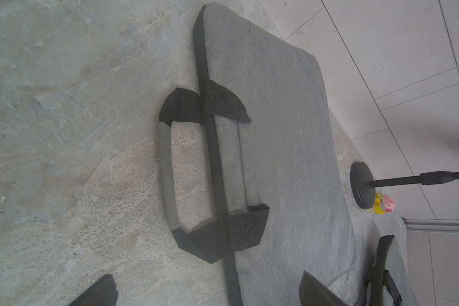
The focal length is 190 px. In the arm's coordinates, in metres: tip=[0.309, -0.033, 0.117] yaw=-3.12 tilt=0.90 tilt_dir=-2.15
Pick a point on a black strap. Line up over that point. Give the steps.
Black strap: at (248, 223)
Where the gripper would land: (145, 249)
Error right in the image ≈ 0.097 m
Error up in the image ≈ 0.020 m
Image right, in the arm's axes = (cos(yaw), sin(yaw)) = (cos(-3.12), sin(-3.12)) = (-1.000, -0.022)
Image up, in the arm's axes = (-sin(yaw), cos(yaw)) = (0.022, -1.000)
Move = error right * image right + error up * image up = 0.097 * (-1.000, -0.022) + 0.020 * (0.022, -1.000) = (-0.097, -0.022) m
Target = tip + move = (0.309, -0.033) + (-0.097, -0.022) = (0.212, -0.055) m
Length of the move = sqrt((-0.097)^2 + (-0.022)^2) = 0.099 m
Lined up to begin with (within 0.02 m)? 0.099 >= 0.02, so no
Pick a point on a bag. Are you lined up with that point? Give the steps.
Bag: at (280, 232)
Where the gripper would land: (145, 249)
Error right in the image ≈ 0.152 m
Error up in the image ≈ 0.010 m
Image right, in the arm's axes = (cos(yaw), sin(yaw)) = (cos(-3.12), sin(-3.12)) = (-1.000, -0.022)
Image up, in the arm's axes = (-sin(yaw), cos(yaw)) = (0.022, -1.000)
Move = error right * image right + error up * image up = 0.152 * (-1.000, -0.022) + 0.010 * (0.022, -1.000) = (-0.152, -0.013) m
Target = tip + move = (0.309, -0.033) + (-0.152, -0.013) = (0.157, -0.046) m
Length of the move = sqrt((-0.152)^2 + (-0.013)^2) = 0.153 m
Lined up (within 0.02 m)? 0.153 >= 0.02, so no
